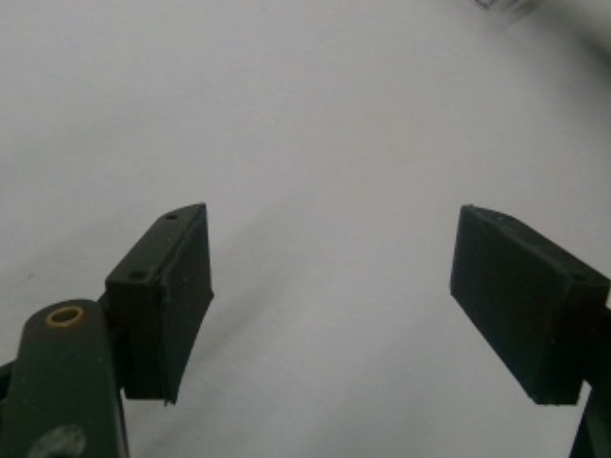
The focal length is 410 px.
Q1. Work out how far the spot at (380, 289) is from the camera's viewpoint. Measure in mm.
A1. around 173 mm

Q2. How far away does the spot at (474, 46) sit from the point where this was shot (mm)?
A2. around 291 mm

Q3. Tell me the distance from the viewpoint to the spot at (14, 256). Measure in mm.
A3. around 130 mm

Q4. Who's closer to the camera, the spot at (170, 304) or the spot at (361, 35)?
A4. the spot at (170, 304)

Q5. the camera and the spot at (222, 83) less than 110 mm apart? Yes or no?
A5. no

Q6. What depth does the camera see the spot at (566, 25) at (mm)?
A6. around 357 mm

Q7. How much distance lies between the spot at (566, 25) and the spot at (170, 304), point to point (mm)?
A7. around 419 mm

